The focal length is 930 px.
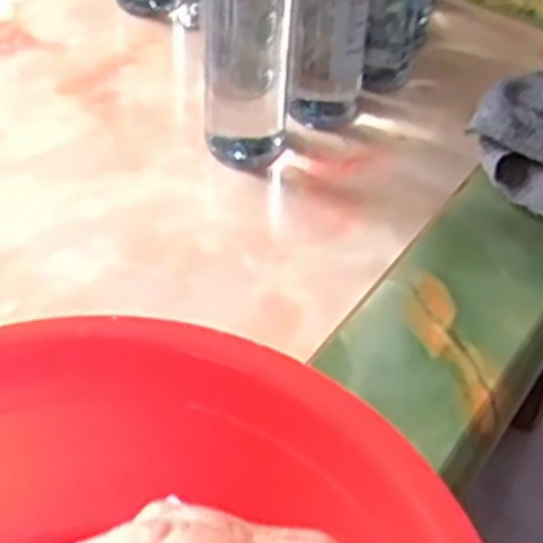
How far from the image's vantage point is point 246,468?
0.411 metres

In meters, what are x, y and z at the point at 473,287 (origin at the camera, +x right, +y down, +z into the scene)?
(0.121, 0.009, 0.556)

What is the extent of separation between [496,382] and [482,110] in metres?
0.208

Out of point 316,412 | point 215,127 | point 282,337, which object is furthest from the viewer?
point 215,127

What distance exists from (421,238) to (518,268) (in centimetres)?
6.2

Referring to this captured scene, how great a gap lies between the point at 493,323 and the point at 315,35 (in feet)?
0.788

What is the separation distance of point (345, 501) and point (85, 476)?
0.117 metres

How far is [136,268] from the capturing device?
0.557 metres

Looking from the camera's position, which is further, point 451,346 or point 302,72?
point 302,72

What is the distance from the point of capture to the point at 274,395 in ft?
1.285

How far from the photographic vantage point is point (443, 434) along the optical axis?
48.8cm

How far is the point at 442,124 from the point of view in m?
0.660

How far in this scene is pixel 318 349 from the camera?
0.517 meters

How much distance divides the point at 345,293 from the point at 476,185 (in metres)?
0.135

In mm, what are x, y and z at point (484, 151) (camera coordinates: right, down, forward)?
(143, -81, 620)

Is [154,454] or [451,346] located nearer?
[154,454]

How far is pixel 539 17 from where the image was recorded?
2.516ft

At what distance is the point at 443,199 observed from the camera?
61.1 centimetres

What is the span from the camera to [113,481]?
0.421m

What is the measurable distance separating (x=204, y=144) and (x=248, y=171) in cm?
3.7

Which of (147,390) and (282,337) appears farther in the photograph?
(282,337)

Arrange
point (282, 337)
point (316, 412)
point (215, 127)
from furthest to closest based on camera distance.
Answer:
point (215, 127), point (282, 337), point (316, 412)

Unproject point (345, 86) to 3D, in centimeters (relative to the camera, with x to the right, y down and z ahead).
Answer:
(5.3, -13.3, 66.3)
